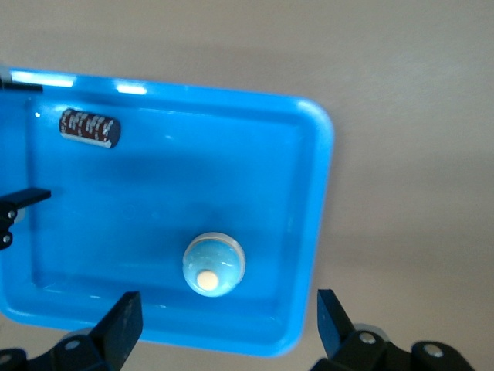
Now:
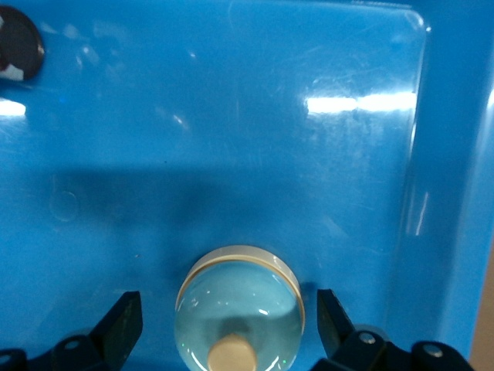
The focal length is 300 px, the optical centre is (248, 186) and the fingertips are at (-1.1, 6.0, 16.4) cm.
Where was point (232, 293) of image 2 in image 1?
[209, 253]
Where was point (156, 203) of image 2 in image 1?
[174, 211]
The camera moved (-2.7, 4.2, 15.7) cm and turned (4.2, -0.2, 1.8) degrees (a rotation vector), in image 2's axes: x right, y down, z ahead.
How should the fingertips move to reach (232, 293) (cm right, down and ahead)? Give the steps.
Same point in image 1: (209, 253)
Lens distortion: small
Without the rotation = (209, 253) rotated by (-4.2, 0.2, -1.8) degrees = (212, 278)
Disparity in x = 212 − 232 = -20 px
Pixels from centre = 212 − 248 = -36 px
Depth = (focal length × move right − pixels from centre × move ahead) / disparity = (300 × (-2.7) − (-36) × 15.7) / (-20) = (-810 − (-565.2)) / (-20) = -244.8 / (-20) = 12.2 cm
Right of the camera = (x − centre x) × depth / focal length = (232 − 248) × 12.2 / 300 = -0.7 cm
Down from the camera = (y − centre y) × depth / focal length = (293 − 186) × 12.2 / 300 = 4.4 cm
Offset = (right, down, depth) − fingertips = (-0.7, 4.4, 12.2) − (-1.1, 6.0, 16.4) = (0.4, -1.6, -4.2) cm
Would the fingertips close on that exact spot? no
